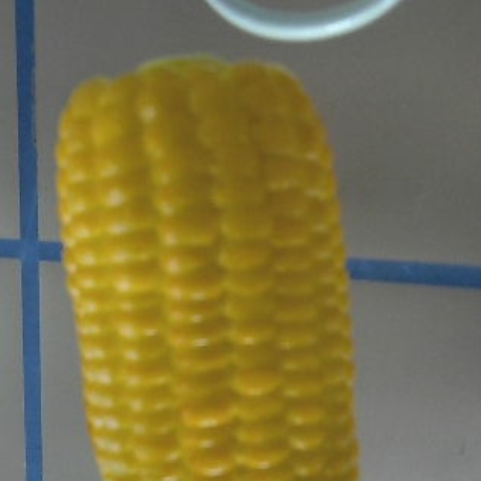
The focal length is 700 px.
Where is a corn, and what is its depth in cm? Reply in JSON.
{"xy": [198, 205], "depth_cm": 10.5}
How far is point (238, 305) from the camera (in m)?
0.107
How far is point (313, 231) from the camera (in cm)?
11.1
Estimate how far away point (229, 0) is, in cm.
19.3
